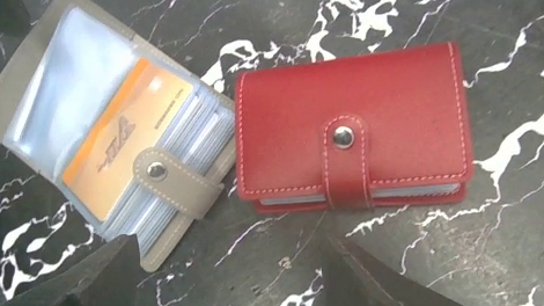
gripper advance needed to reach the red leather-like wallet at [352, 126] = 0.08 m
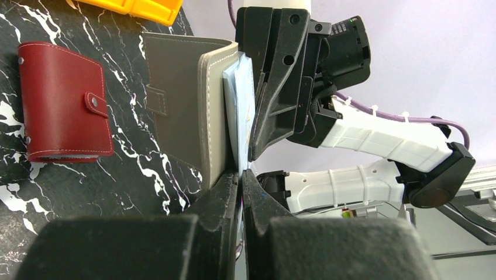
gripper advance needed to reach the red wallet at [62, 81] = 0.11 m
